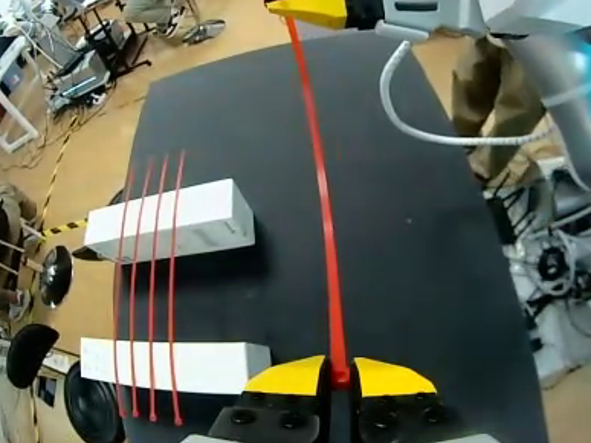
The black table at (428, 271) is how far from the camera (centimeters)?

Estimated at 46.0 cm.

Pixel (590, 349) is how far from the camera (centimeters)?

Estimated at 69.1 cm.

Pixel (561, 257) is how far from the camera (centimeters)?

Estimated at 90.8 cm.

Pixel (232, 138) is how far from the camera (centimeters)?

Estimated at 63.2 cm.

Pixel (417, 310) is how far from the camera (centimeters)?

Estimated at 43.8 cm.

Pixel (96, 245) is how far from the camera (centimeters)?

Estimated at 46.1 cm.

